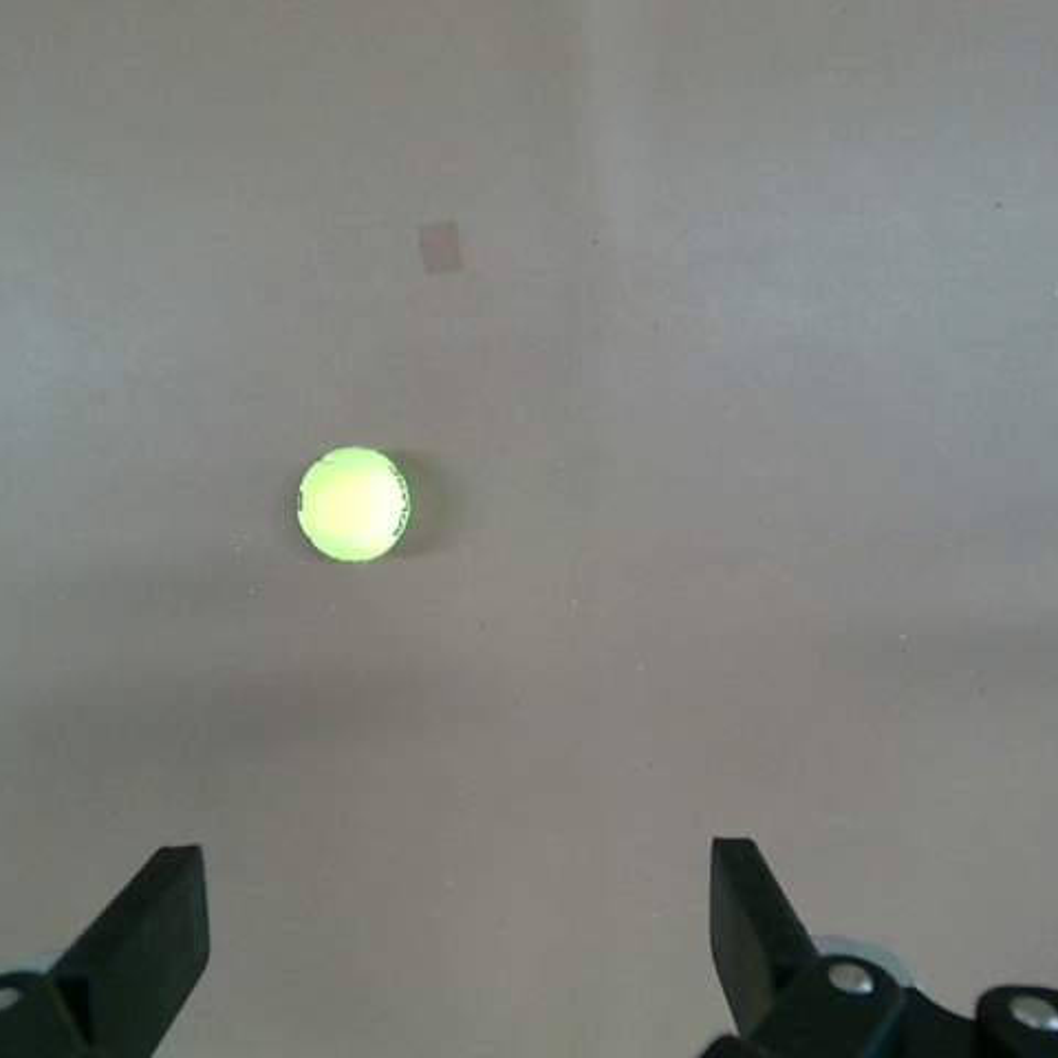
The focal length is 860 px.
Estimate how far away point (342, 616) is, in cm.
56.6
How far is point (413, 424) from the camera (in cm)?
54.8
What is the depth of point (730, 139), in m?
0.523
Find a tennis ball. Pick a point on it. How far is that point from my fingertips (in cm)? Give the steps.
Where the fingertips would meet: pixel (464, 861), depth ≈ 16.4 cm
Tennis ball: pixel (351, 501), depth ≈ 50.7 cm
Ahead = object depth - fingertip depth = 50.7 - 16.4 = 34.3 cm
Right of the fingertips ≈ -8.8 cm
Down from the fingertips ≈ -8.4 cm
Total distance = √(ahead² + right² + down²) = √(34.3² + (-8.8)² + (-8.4)²) = 36.4 cm
